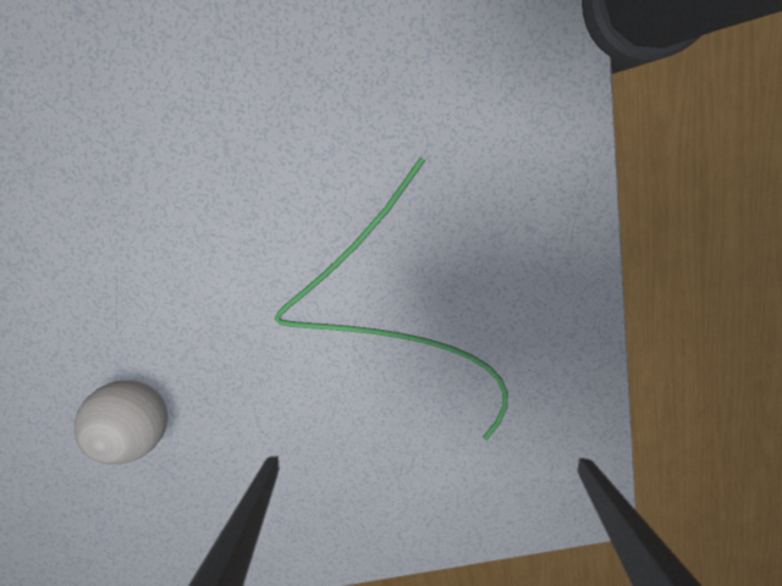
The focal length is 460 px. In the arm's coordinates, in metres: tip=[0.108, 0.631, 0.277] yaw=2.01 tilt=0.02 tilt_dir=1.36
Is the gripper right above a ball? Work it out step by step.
Ball: pixel (120, 423)
Spot straight below the gripper: (401, 258)
Offset right in the picture ≈ -0.213 m
Offset up in the picture ≈ -0.113 m
Picture right, in the arm's axes = (cos(yaw), sin(yaw)) = (cos(2.01), sin(2.01)) = (-0.425, 0.905)
Picture up, in the arm's axes = (-sin(yaw), cos(yaw)) = (-0.905, -0.425)
Move = offset right × picture right + offset up × picture up = -0.213 × (-0.425, 0.905) + (-0.113) × (-0.905, -0.425) = (0.193, -0.145) m
Target = tip + move = (0.108, 0.631) + (0.193, -0.145) = (0.301, 0.486) m
Length of the move = √(0.193² + (-0.145)²) = 0.241 m
Lined up (within 0.02 m)? 0.241 ≥ 0.02, so no
